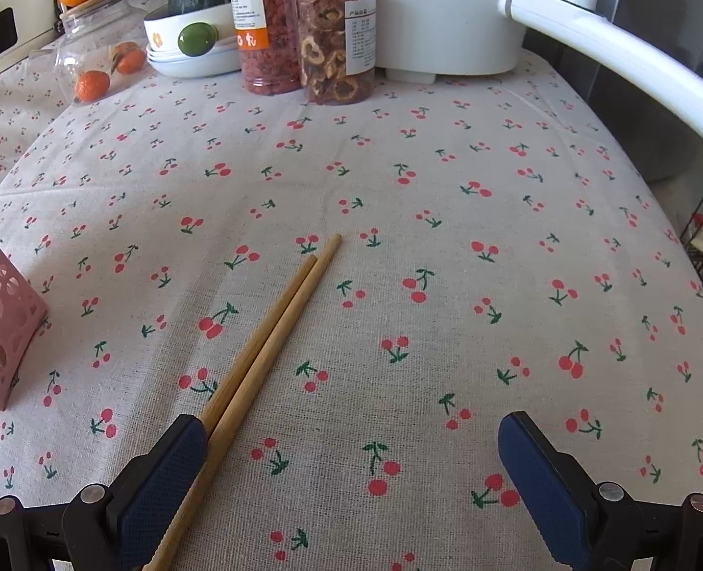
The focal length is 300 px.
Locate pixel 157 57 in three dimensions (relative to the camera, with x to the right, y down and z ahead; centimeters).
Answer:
(-18.7, -22.6, 26.4)

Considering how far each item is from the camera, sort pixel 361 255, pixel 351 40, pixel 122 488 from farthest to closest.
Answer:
pixel 351 40, pixel 361 255, pixel 122 488

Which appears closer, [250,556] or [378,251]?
[250,556]

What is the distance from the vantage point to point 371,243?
0.166 metres

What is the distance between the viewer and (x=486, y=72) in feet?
0.852

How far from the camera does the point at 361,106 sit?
0.243m

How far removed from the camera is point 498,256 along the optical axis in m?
0.161

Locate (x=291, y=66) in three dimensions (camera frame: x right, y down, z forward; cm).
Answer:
(-4.7, -17.3, 24.5)

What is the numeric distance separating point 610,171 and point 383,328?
0.220 metres

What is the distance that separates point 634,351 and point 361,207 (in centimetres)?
15.2

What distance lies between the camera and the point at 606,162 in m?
0.217

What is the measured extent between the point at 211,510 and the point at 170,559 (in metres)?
0.026

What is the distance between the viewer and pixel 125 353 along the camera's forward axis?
0.132 metres

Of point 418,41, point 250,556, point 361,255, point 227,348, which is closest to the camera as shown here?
point 250,556

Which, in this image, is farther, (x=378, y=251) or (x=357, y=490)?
(x=378, y=251)

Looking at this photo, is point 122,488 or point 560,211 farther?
point 560,211

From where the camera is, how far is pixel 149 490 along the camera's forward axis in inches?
2.68

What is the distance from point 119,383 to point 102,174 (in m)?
0.171

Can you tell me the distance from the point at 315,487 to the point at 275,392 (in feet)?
0.123

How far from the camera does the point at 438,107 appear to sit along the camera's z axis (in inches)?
9.61

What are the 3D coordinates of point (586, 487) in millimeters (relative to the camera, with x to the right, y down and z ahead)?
(56, 47, 62)

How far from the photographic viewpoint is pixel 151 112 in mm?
257

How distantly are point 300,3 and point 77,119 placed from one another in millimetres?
271
